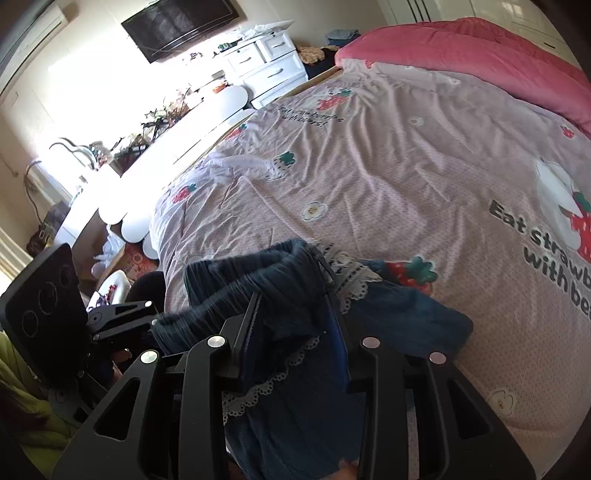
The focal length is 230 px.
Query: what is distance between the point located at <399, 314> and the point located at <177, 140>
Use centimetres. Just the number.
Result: 141.9
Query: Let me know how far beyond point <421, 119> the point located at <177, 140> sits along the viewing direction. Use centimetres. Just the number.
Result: 82.1
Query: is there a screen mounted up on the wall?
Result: yes, there is
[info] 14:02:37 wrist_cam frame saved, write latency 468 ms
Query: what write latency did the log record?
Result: the log recorded a write latency of 468 ms.
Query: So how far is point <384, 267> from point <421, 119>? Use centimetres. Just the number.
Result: 29.8
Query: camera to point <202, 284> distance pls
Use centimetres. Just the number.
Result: 14.4
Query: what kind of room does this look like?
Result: it looks like a bedroom, with a bed taking up much of the view.
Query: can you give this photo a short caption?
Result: gripper handling dark blue clothing on a strawberry-print sheet
